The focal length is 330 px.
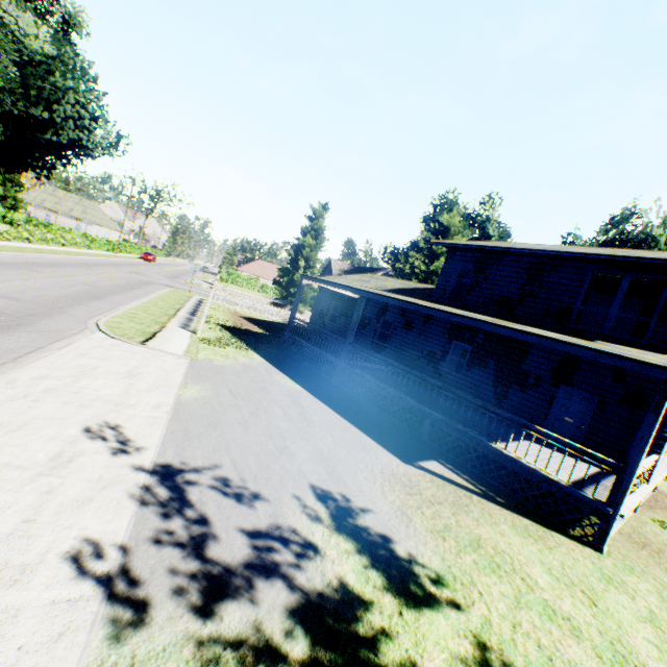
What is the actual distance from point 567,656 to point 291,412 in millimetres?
7358

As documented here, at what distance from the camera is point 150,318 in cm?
1587

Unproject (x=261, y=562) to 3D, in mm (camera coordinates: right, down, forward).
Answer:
(-961, 3036, 4426)

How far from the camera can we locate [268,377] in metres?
12.8

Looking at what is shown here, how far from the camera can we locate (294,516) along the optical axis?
18.1 ft

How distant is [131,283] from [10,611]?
2685 cm

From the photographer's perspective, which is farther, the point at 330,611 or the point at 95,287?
the point at 95,287

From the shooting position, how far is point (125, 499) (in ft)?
15.5

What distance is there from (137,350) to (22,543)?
8.05m

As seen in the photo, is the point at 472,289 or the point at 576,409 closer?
the point at 576,409

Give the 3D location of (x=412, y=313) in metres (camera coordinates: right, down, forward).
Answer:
(4.42, -1.14, 18.73)

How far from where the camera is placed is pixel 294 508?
18.8 ft

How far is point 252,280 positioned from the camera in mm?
73812

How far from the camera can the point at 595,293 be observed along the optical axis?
54.9 feet

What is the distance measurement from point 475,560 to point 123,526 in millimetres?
5657

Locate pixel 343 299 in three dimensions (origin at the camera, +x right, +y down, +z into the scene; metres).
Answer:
(0.69, -2.37, 23.33)

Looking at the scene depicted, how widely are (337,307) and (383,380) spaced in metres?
10.7

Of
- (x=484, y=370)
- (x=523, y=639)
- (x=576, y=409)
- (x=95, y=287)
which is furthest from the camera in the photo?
(x=95, y=287)

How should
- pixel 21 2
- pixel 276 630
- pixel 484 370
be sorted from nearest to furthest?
pixel 276 630 → pixel 484 370 → pixel 21 2

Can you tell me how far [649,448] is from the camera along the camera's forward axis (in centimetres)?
1079

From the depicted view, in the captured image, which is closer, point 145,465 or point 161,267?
point 145,465

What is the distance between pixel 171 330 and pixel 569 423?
16603 millimetres

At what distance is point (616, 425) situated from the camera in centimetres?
1149
